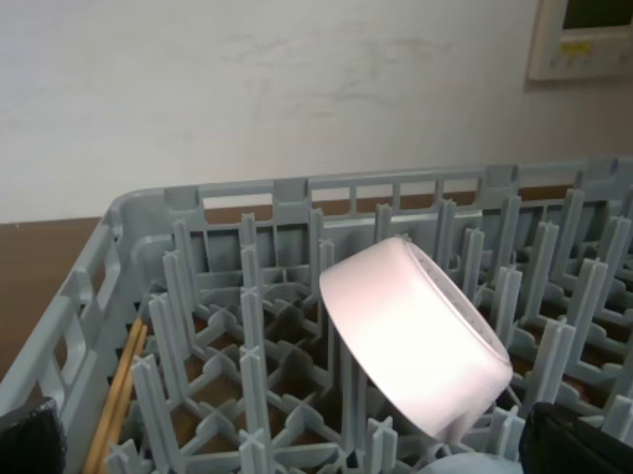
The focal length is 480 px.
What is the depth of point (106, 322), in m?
0.327
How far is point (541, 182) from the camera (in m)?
0.439
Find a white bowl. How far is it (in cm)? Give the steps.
Position in the image: (418, 337)
Edges: (348, 259), (483, 412)
Apparent size = √((483 − 348)² + (412 − 259)²) = 204 px
Real size ≈ 10.0 cm
Distance from the camera = focal length × real size ÷ apparent size = 480 × 10.0 ÷ 204 = 23.5 cm
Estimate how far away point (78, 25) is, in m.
0.521
